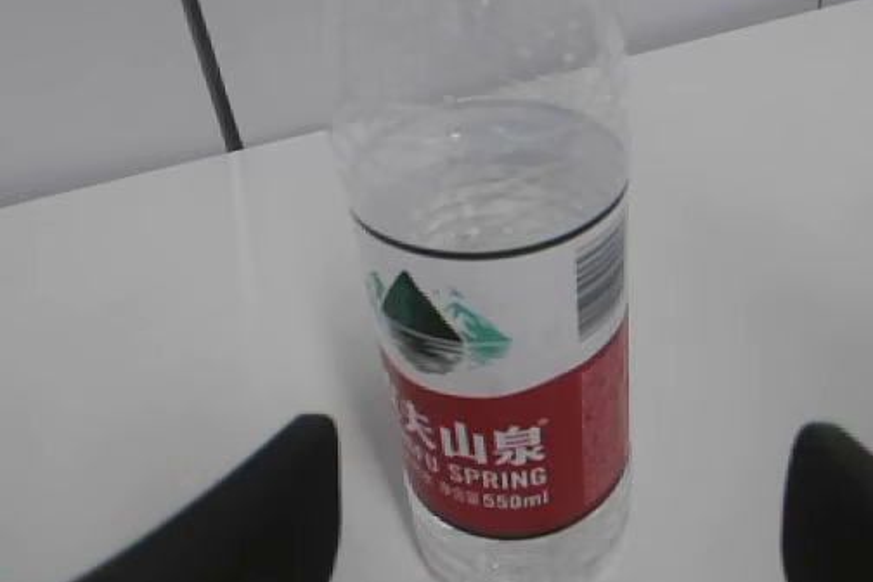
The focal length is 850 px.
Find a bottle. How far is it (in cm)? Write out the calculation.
Pixel: (478, 132)
Edge pixels: (356, 227), (624, 226)
Apparent size = sqrt((624 - 356)^2 + (227 - 226)^2) = 268 px
Actual size ≈ 5.3 cm
Distance = focal length * actual size / apparent size = 850 * 5.3 / 268 = 16.8 cm
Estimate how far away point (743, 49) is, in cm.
51.3
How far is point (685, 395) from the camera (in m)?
0.284
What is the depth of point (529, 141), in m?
0.157
